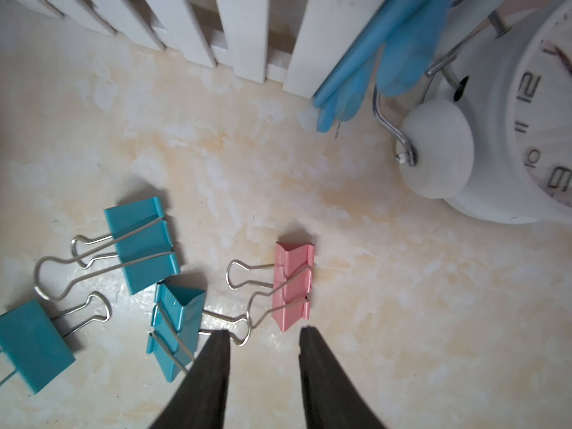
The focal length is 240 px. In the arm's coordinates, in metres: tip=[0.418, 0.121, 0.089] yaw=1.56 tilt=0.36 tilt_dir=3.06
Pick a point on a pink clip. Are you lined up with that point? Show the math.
Pink clip: pixel (291, 286)
Spot straight below the gripper: (259, 276)
Error right in the image ≈ 0.020 m
Error up in the image ≈ 0.000 m
Image right, in the arm's axes = (cos(yaw), sin(yaw)) = (cos(1.56), sin(1.56)) = (0.011, 1.000)
Image up, in the arm's axes = (-sin(yaw), cos(yaw)) = (-1.000, 0.011)
Move = error right * image right + error up * image up = 0.020 * (0.011, 1.000) + 0.000 * (-1.000, 0.011) = (0.000, 0.020) m
Goal = tip + move = (0.418, 0.121) + (0.000, 0.020) = (0.418, 0.141) m
Length of the move = sqrt(0.000^2 + 0.020^2) = 0.02000 m
Lined up (within 0.02 m)? 0.02000 >= 0.02, so no
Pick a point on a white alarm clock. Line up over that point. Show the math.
White alarm clock: pixel (528, 130)
Spot straight below the gripper: (259, 276)
Error right in the image ≈ 0.125 m
Error up in the image ≈ 0.085 m
Image right, in the arm's axes = (cos(yaw), sin(yaw)) = (cos(1.56), sin(1.56)) = (0.011, 1.000)
Image up, in the arm's axes = (-sin(yaw), cos(yaw)) = (-1.000, 0.011)
Move = error right * image right + error up * image up = 0.125 * (0.011, 1.000) + 0.085 * (-1.000, 0.011) = (-0.084, 0.126) m
Goal = tip + move = (0.418, 0.121) + (-0.084, 0.126) = (0.334, 0.247) m
Length of the move = sqrt((-0.084)^2 + 0.126^2) = 0.151 m
Lined up before moving (within 0.02 m)? 0.151 >= 0.02, so no
